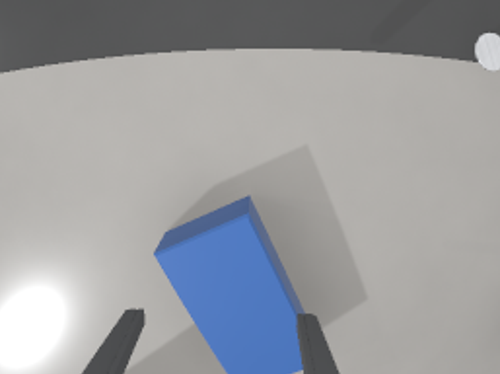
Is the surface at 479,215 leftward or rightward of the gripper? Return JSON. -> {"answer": "right"}
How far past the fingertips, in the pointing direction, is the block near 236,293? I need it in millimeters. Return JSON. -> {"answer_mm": 70}
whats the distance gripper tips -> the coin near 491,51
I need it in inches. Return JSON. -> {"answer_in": 8.1}
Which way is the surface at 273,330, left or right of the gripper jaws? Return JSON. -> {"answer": "right"}
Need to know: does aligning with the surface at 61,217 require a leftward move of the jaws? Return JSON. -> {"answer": true}
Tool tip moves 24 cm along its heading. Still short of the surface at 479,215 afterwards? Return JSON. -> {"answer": false}
